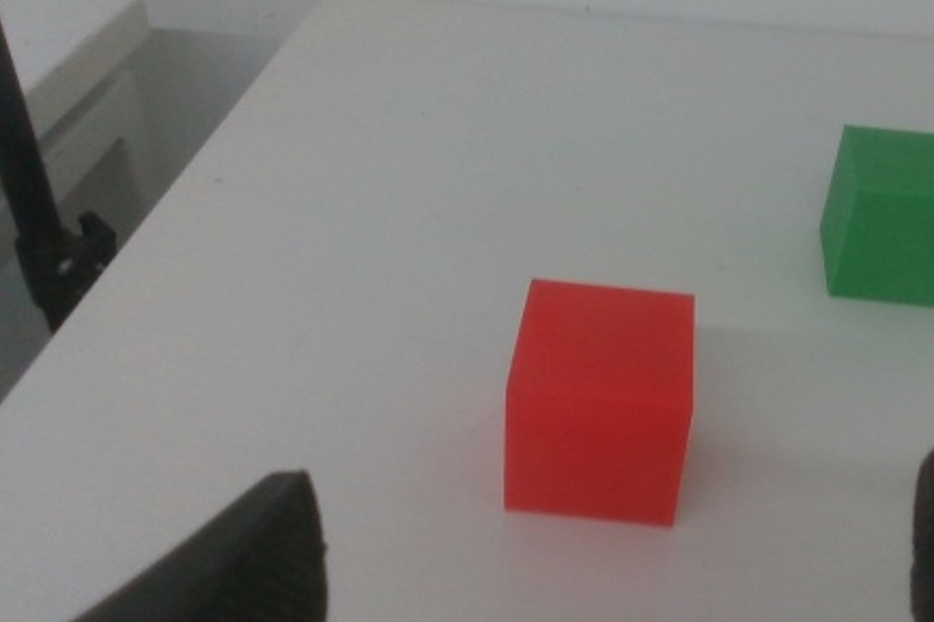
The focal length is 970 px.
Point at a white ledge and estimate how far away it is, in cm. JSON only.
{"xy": [76, 37], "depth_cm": 51.7}
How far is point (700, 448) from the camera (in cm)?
31.6
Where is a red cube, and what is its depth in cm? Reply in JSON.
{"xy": [601, 397], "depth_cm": 25.8}
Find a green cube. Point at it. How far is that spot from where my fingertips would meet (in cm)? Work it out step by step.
Where the fingertips would meet: pixel (637, 520), depth: about 11.9 cm
Green cube: pixel (902, 214), depth: about 35.1 cm
Ahead = object depth - fingertip depth = 35.1 - 11.9 = 23.2 cm
Right of the fingertips: about 10.3 cm
Down from the fingertips: about -5.5 cm
Total distance = sqrt(ahead^2 + right^2 + down^2) = sqrt(23.2^2 + 10.3^2 + (-5.5)^2) = 26.0 cm
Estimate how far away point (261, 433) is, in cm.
31.3
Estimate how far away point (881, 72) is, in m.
0.565
